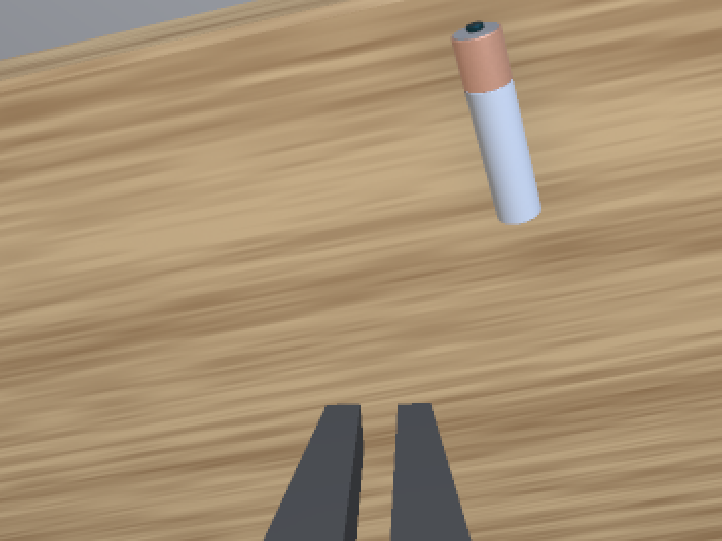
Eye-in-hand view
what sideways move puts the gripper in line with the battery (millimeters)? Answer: right 24 mm
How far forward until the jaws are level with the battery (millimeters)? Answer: 36 mm
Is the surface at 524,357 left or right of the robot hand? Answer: right
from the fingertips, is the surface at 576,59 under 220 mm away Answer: yes
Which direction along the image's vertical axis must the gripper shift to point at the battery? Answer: up
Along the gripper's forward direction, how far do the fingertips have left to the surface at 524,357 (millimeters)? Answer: 46 mm
